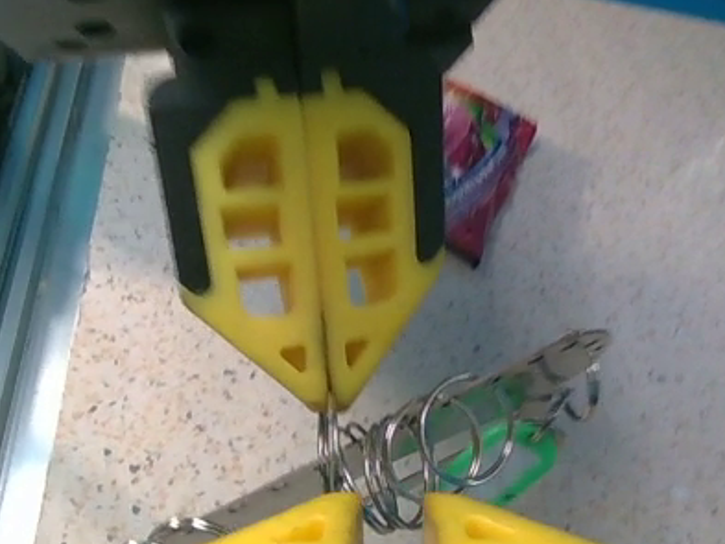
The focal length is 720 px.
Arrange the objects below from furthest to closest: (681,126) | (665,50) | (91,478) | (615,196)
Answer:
(665,50) > (681,126) > (615,196) > (91,478)

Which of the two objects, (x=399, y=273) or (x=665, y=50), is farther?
(x=665, y=50)

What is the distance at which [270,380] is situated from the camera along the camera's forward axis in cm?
32.8

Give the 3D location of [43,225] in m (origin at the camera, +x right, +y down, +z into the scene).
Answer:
(-0.156, -0.023, 0.357)

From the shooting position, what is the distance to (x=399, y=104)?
5.18 inches

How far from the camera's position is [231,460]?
0.989 ft

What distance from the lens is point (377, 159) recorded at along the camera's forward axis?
0.14 m

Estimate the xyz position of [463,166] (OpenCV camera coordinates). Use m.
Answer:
(0.058, -0.060, 0.413)

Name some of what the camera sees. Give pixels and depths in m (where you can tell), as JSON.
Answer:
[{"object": "purple packet", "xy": [482, 174], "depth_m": 0.414}, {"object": "green tag", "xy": [506, 469]}]

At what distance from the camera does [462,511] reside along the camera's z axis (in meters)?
0.08

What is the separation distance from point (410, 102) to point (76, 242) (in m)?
0.27

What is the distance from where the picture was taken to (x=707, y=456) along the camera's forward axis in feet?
1.18

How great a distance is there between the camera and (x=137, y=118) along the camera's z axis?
409mm

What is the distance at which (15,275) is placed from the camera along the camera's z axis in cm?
33.5

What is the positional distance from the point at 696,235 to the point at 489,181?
0.16m

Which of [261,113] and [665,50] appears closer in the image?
[261,113]

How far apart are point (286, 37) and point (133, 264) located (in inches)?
9.51

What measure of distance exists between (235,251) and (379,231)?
0.03 meters
